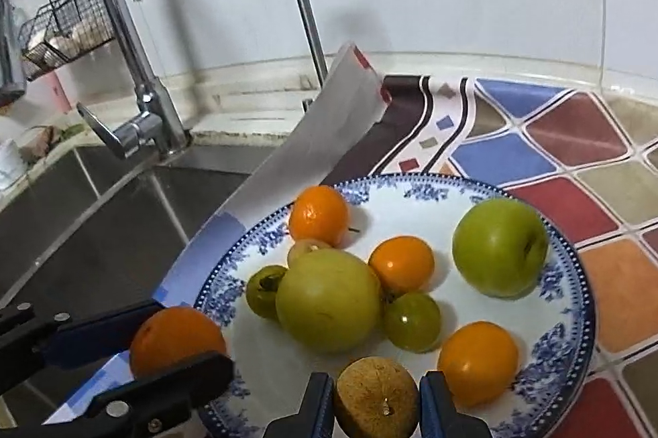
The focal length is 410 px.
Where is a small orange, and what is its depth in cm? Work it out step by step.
Location: (320, 212)
Edges: (292, 210), (348, 219)
Span in the image = sqrt((348 - 292)^2 + (219 - 210)^2) = 57 px
Physical span ≈ 3.4 cm
Distance = focal length * physical span / span in the image = 410 * 3.4 / 57 = 24.5 cm
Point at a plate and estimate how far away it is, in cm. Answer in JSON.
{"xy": [551, 324], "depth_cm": 18.6}
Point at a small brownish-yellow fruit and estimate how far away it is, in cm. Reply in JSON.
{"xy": [375, 399], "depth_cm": 10.8}
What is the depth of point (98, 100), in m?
0.669
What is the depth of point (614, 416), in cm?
15.5
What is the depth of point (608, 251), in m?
0.223
